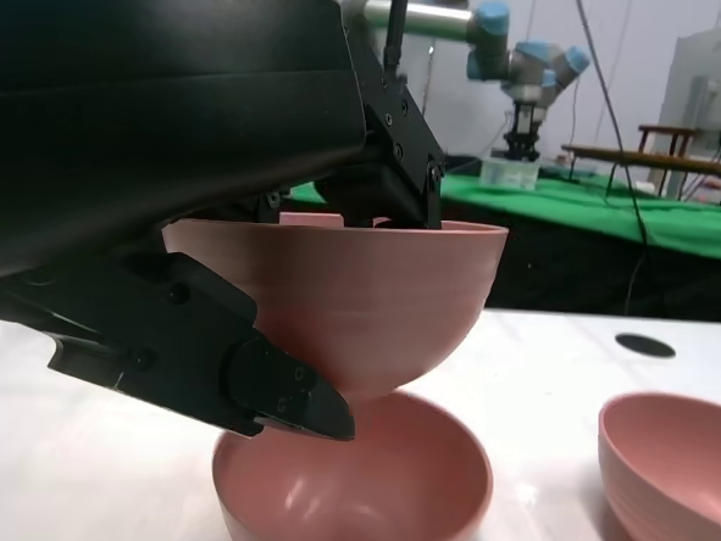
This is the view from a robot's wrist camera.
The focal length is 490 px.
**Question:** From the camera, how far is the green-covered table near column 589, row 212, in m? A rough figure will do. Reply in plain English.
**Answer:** The camera is 0.84 m from the green-covered table near column 589, row 212.

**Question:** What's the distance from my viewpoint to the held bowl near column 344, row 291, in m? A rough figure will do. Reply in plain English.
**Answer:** Somewhere near 0.11 m.

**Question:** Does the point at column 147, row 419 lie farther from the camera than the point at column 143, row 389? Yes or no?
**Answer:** yes

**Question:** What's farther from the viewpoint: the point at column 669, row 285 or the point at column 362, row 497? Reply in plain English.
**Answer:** The point at column 669, row 285 is the more distant one.

